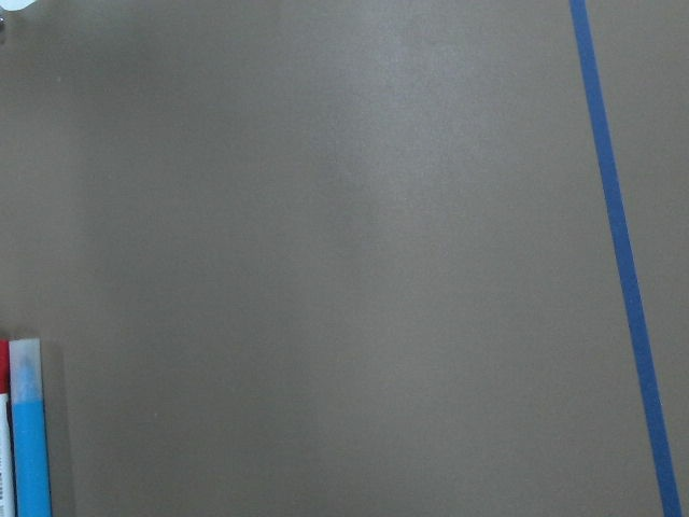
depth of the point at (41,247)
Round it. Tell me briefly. Estimated at 0.30 metres.
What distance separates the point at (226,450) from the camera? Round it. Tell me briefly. Maybe 0.29 metres.
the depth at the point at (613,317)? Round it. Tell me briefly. 0.30 metres, roughly.
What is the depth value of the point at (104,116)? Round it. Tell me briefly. Estimated at 0.31 metres.
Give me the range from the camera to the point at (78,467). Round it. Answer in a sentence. Its depth is about 0.28 metres.
